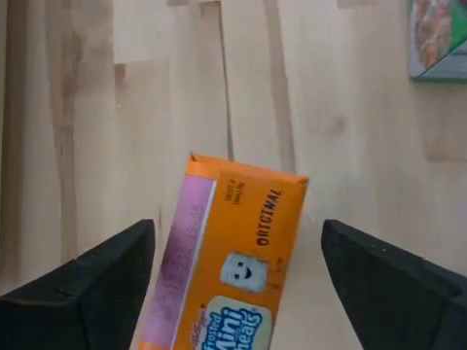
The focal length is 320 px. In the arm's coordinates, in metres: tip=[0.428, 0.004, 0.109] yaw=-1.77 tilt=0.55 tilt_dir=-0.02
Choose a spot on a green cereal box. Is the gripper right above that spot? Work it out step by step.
Green cereal box: pixel (464, 30)
Spot straight below the gripper: (240, 232)
Gap right in the picture ≈ 0.123 m
Gap up in the picture ≈ 0.109 m
Picture right, in the arm's axes = (cos(yaw), sin(yaw)) = (cos(-1.77), sin(-1.77)) = (-0.198, -0.980)
Picture up, in the arm's axes = (-sin(yaw), cos(yaw)) = (0.980, -0.198)
Move = gap right × picture right + gap up × picture up = 0.123 × (-0.198, -0.980) + 0.109 × (0.980, -0.198) = (0.082, -0.142) m
New position = tip + move = (0.428, 0.004) + (0.082, -0.142) = (0.510, -0.138) m
Length of the move = √(0.082² + (-0.142)²) = 0.164 m
Lined up (within 0.02 m)? 0.164 ≥ 0.02, so no
